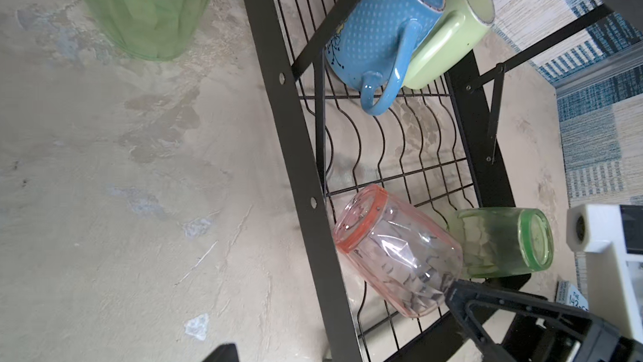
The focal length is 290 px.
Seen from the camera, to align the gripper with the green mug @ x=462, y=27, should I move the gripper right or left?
Right
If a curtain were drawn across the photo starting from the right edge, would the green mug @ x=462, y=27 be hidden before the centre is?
Yes
